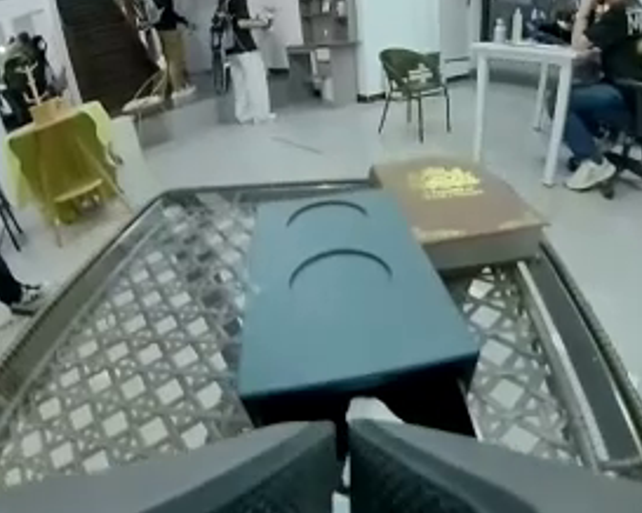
The distance between the lens and pixel (438, 302) is 9.3 inches.
Out of pixel (344, 396) and pixel (266, 125), closest to the camera is pixel (344, 396).
Relative to pixel (346, 189), pixel (466, 118) is further back by 98.5 inches.
Pixel (549, 163) is at a depth of 69.5 inches.
The camera sees pixel (273, 325) at a depth of 9.5 inches.
The estimated distance from pixel (549, 163) to pixel (266, 125) is 106.5 inches.
